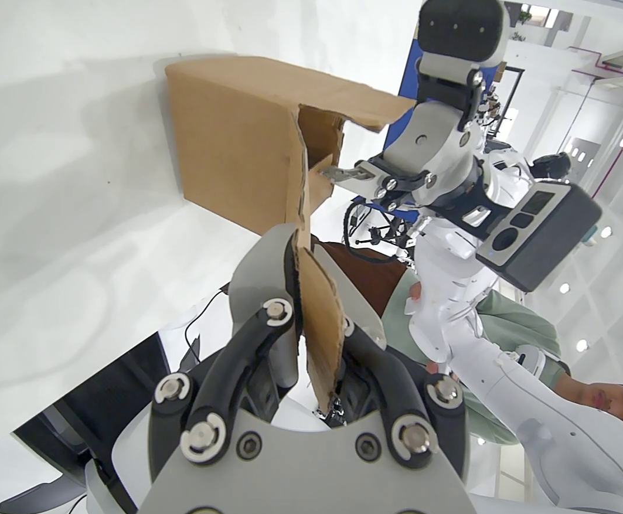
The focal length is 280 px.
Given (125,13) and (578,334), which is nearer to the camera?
(125,13)

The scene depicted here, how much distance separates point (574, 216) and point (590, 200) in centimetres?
1.3

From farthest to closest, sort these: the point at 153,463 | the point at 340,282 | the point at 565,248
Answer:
the point at 565,248 → the point at 340,282 → the point at 153,463

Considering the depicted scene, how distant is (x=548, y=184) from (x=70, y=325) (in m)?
0.307

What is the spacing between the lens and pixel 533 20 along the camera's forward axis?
4887 millimetres

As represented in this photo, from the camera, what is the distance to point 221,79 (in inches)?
5.34

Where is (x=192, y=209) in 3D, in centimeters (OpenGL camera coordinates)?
(-9.0, 3.6, -20.8)

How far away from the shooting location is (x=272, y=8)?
0.194 meters

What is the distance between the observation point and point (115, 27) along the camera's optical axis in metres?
0.119

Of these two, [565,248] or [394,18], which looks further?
[394,18]

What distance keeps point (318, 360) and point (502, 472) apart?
5.803 meters

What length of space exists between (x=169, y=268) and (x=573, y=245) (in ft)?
0.884

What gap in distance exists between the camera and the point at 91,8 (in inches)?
4.25

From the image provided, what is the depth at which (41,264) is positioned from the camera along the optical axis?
13.3 cm

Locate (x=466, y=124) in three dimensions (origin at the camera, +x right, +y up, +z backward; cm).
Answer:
(11.1, 9.5, -19.6)

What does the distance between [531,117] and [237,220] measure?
7.876 metres

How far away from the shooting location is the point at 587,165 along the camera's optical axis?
5.517m

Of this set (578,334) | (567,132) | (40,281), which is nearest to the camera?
(40,281)

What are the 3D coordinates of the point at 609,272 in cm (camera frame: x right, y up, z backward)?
(501.1, -27.2, -445.9)

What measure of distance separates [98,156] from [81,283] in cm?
7.4

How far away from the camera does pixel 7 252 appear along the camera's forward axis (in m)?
0.118

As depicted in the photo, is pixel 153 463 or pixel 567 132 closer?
pixel 153 463

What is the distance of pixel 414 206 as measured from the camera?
0.847ft
